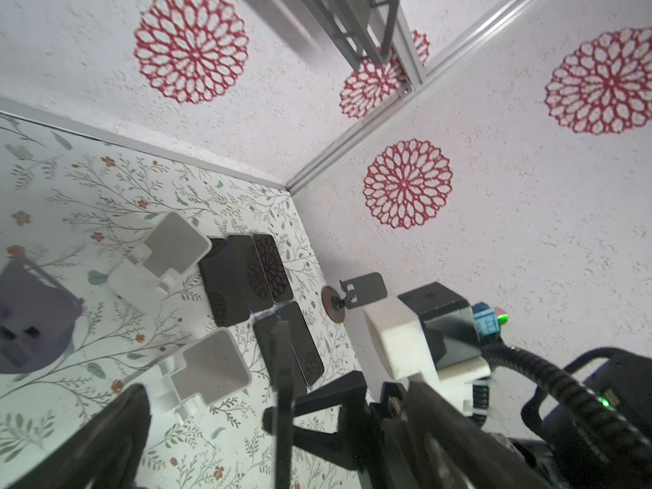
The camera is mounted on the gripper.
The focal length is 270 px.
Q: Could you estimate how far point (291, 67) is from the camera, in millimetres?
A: 494 millimetres
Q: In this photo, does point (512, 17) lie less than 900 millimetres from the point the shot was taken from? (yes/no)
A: yes
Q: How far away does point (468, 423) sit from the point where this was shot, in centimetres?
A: 7.7 centimetres
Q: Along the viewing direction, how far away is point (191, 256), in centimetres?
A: 32.1 centimetres
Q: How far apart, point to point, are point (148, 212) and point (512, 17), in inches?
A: 30.7 inches
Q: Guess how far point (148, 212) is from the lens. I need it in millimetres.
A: 386 millimetres
